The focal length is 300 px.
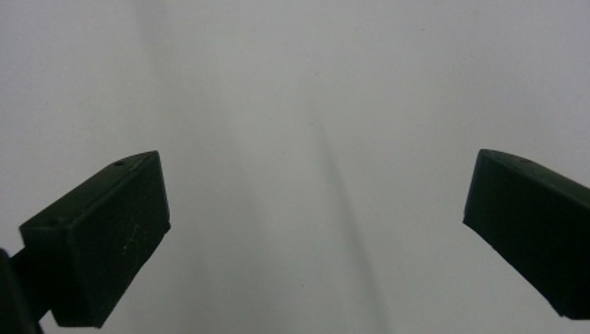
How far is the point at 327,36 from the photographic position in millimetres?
206

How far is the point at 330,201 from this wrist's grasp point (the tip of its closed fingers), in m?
0.082

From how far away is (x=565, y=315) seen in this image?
2.54 inches

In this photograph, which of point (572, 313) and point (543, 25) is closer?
point (572, 313)

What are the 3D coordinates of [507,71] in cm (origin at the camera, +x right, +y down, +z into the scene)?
(14.4, -6.5, 20.2)

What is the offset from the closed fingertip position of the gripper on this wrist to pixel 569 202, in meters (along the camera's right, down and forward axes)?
(0.048, -0.001, -0.050)

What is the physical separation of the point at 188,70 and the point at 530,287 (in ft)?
0.846

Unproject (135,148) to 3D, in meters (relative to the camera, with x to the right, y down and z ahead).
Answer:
(-0.104, -0.013, 0.198)

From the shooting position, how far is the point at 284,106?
7.85 inches

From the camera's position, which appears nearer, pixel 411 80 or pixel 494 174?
pixel 494 174

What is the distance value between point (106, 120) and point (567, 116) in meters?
0.306

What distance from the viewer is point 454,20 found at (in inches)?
8.15

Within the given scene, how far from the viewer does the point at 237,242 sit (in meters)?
0.190

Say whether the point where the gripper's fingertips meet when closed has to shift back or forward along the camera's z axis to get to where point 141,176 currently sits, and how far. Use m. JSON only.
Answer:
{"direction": "back", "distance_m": 0.036}

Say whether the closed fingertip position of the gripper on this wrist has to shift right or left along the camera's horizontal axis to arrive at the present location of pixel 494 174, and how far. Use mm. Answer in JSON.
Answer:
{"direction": "right", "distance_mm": 45}

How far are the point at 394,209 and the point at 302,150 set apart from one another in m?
0.069

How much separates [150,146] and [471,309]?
22.7 centimetres

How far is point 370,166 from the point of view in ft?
0.638

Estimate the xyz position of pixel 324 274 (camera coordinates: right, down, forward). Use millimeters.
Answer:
(19, 67, 188)

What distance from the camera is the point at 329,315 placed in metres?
0.185

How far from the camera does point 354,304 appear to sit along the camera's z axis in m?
0.185

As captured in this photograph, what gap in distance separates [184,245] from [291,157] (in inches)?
3.44

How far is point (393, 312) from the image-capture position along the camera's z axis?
185 millimetres

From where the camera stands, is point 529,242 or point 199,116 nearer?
point 529,242

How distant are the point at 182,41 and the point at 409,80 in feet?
0.514
